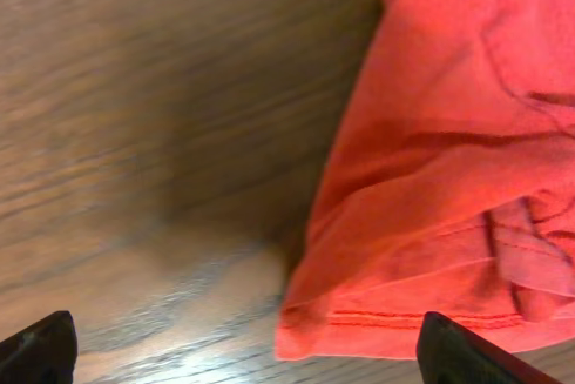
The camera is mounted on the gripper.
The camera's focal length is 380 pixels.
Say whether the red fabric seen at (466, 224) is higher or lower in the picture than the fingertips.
higher
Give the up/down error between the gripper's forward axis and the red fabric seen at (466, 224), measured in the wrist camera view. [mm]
up by 4
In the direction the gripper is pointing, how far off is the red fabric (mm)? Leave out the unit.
56
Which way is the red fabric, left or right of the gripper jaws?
right
